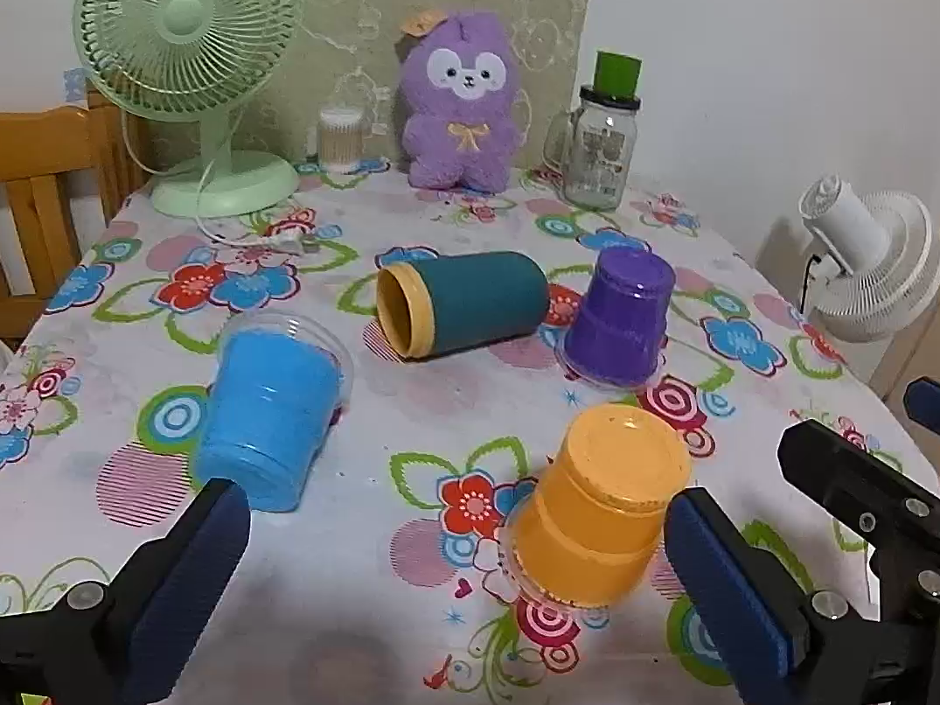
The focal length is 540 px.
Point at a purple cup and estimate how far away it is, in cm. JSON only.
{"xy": [615, 337], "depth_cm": 32.9}
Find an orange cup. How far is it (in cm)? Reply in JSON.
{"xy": [586, 534], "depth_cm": 19.4}
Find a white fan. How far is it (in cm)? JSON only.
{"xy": [882, 239], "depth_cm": 65.2}
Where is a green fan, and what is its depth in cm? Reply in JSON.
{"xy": [187, 5], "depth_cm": 34.2}
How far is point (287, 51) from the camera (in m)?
0.43
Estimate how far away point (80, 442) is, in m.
0.26
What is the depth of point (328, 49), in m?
0.58
